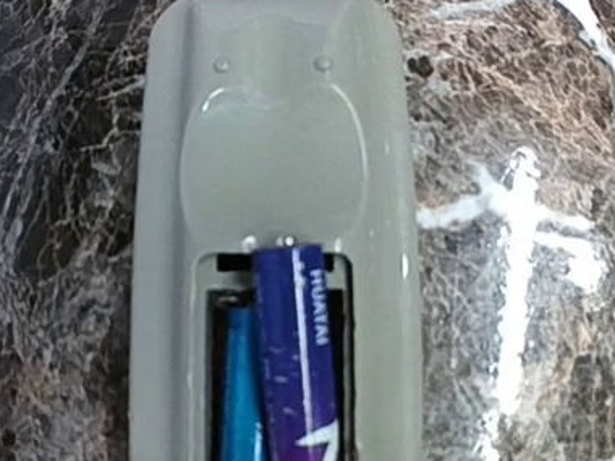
Which one is closer to the lens, point column 177, row 340 or point column 500, row 122, in this image?
=> point column 177, row 340
How far apart, point to point, are point column 415, row 348 and point column 296, row 136 in m? Leave out the unit.
=> 0.039
what depth is point column 415, row 348 at
Answer in m. Leave out the unit.
=> 0.086
